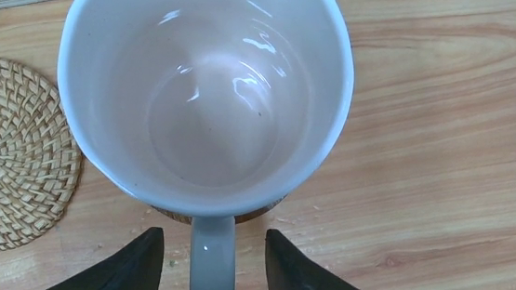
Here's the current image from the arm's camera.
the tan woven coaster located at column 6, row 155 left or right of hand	Left.
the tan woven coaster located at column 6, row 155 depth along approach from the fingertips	0.059m.
